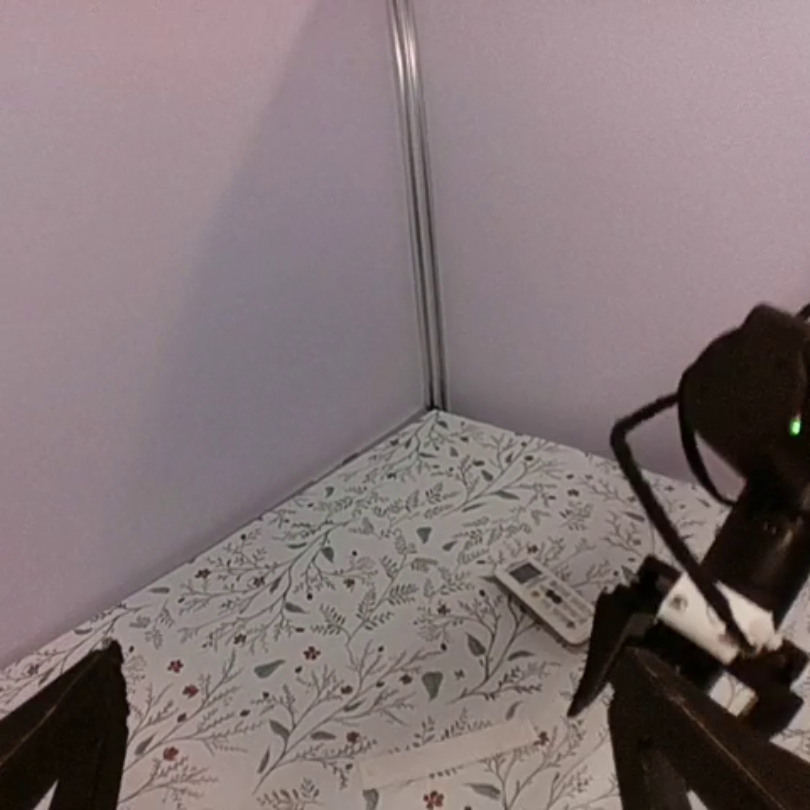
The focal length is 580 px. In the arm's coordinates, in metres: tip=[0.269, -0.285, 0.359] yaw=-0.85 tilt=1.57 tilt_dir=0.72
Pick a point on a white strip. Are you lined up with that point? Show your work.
White strip: pixel (392, 768)
Where the gripper would land if lowered straight down: below the picture
Offset right in the picture ≈ -0.015 m
Offset up in the picture ≈ 0.173 m
Picture right, in the arm's axes = (cos(yaw), sin(yaw)) = (cos(-0.85), sin(-0.85)) = (0.660, -0.751)
Picture up, in the arm's axes = (-sin(yaw), cos(yaw)) = (0.751, 0.660)
Move = offset right * picture right + offset up * picture up = -0.015 * (0.660, -0.751) + 0.173 * (0.751, 0.660) = (0.120, 0.125) m
New position = tip + move = (0.269, -0.285) + (0.120, 0.125) = (0.389, -0.160) m
Distance to move = sqrt(0.120^2 + 0.125^2) = 0.173 m
Lined up (within 0.02 m)? 0.173 >= 0.02, so no
